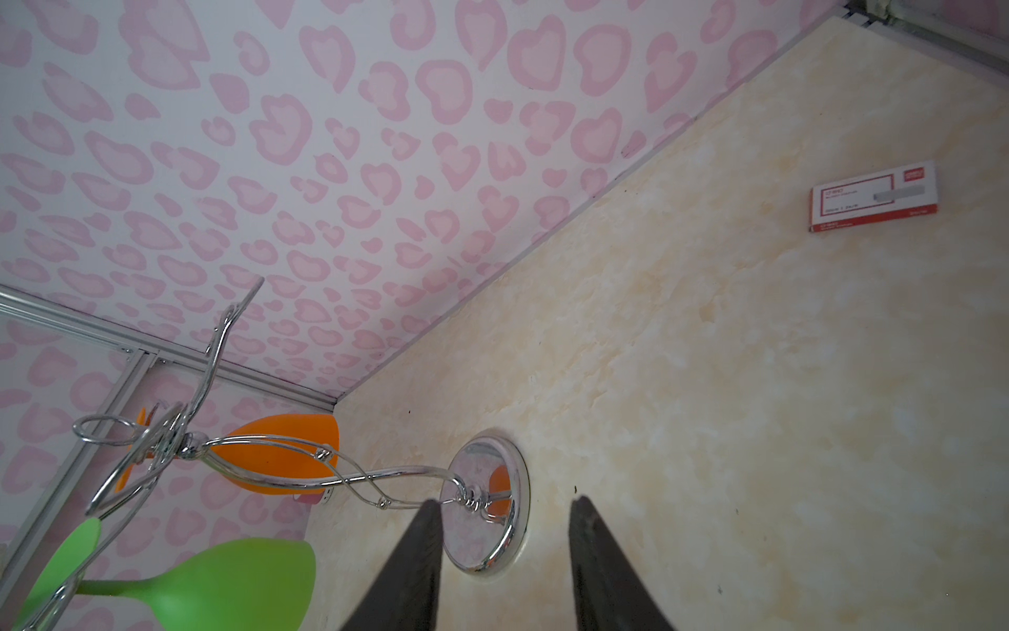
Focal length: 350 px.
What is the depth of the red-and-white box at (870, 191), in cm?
28.6
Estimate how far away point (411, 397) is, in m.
0.676
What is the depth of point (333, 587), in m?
0.601
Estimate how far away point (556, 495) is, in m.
0.381
